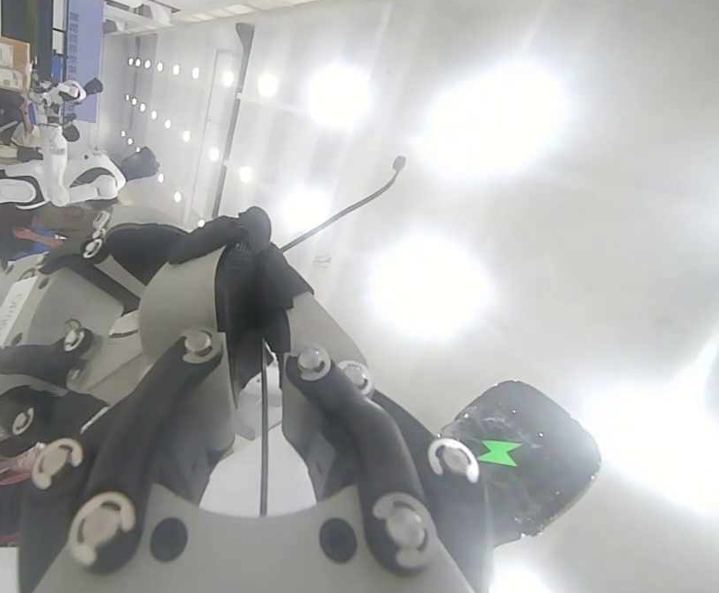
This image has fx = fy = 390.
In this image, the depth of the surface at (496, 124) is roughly 390.4 centimetres.
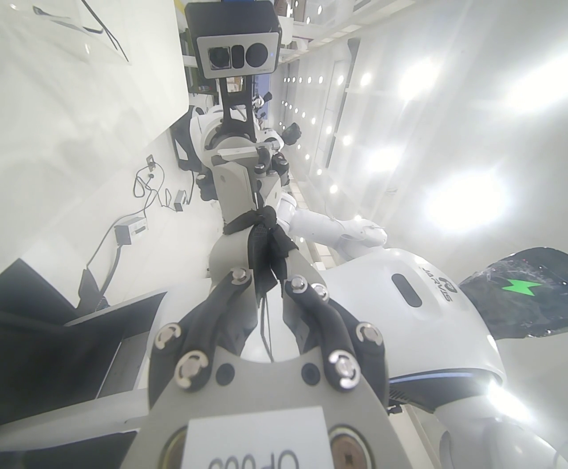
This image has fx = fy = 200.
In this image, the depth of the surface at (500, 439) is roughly 26.9 centimetres.
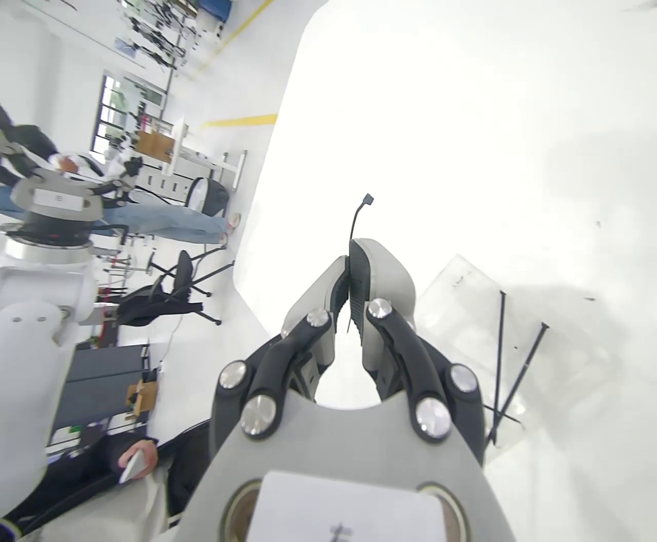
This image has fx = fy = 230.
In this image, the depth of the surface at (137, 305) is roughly 198.7 centimetres.
